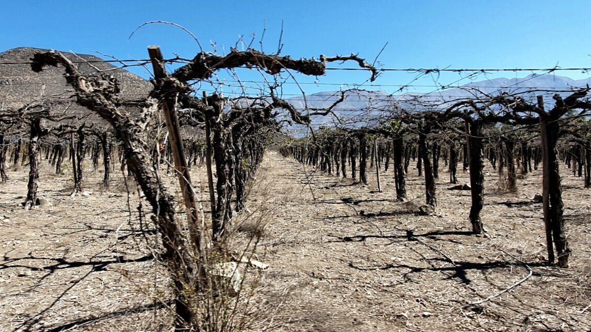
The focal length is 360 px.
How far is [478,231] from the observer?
7.77 meters

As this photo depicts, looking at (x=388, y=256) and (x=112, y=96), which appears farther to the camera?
(x=388, y=256)

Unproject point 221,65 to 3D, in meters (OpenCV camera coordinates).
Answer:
(-0.63, -0.86, 3.08)

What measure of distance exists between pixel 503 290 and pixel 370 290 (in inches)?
70.1

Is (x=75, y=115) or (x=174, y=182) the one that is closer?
(x=75, y=115)

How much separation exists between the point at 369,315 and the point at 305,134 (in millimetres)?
2238

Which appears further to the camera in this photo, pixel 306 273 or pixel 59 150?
pixel 59 150

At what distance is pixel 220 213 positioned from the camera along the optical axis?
19.0 feet

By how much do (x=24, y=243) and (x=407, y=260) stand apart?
725 centimetres

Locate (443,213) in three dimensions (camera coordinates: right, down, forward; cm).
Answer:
(415, 133, 1011)

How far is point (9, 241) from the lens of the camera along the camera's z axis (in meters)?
7.15

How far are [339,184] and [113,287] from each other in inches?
576

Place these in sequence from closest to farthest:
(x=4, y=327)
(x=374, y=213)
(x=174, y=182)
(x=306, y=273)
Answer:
(x=4, y=327) → (x=306, y=273) → (x=374, y=213) → (x=174, y=182)

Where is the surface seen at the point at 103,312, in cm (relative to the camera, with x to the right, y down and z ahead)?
(-214, 164, 406)

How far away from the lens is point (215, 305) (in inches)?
109

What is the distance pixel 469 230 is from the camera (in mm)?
8103

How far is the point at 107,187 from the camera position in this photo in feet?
49.9

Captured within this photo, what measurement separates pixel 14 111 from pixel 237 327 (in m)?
10.1

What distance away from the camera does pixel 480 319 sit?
407 cm

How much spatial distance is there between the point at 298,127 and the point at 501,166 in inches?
436

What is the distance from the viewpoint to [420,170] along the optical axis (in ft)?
58.4

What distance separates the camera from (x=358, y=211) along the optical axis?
10.9m

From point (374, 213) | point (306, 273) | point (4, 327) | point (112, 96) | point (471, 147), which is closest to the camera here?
point (112, 96)
